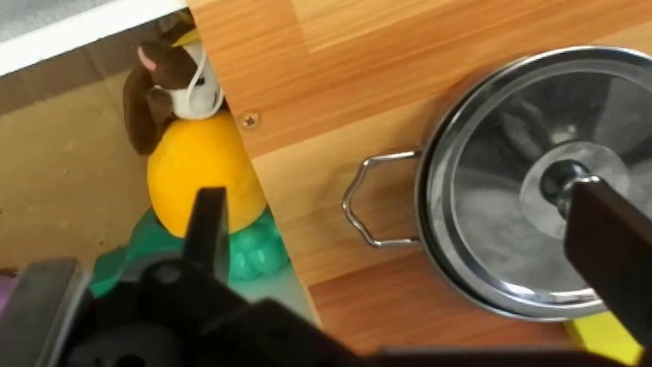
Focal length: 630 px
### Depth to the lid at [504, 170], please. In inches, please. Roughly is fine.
Approximately 9 in.

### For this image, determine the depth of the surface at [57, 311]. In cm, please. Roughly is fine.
It's roughly 10 cm from the lens.

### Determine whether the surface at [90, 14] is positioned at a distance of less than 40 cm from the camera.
Yes.

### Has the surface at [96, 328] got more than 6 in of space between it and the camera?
No.

